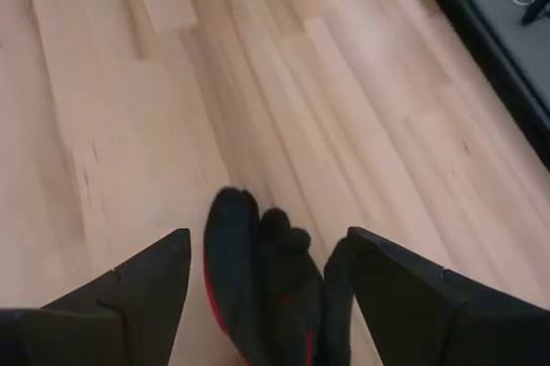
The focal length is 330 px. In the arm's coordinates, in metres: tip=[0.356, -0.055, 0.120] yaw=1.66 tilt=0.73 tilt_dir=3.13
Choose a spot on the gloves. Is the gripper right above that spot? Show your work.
Gloves: at (258, 269)
Spot straight below the gripper: (244, 270)
Error right in the image ≈ 0.009 m
Error up in the image ≈ 0.001 m
Image right, in the arm's axes = (cos(yaw), sin(yaw)) = (cos(1.66), sin(1.66)) = (-0.089, 0.996)
Image up, in the arm's axes = (-sin(yaw), cos(yaw)) = (-0.996, -0.089)
Move = error right × image right + error up × image up = 0.009 × (-0.089, 0.996) + 0.001 × (-0.996, -0.089) = (-0.002, 0.009) m
Goal = tip + move = (0.356, -0.055) + (-0.002, 0.009) = (0.354, -0.046) m
Distance to move = √((-0.002)² + 0.009²) = 0.009 m
Lined up (within 0.02 m)? 0.009 < 0.02, so yes
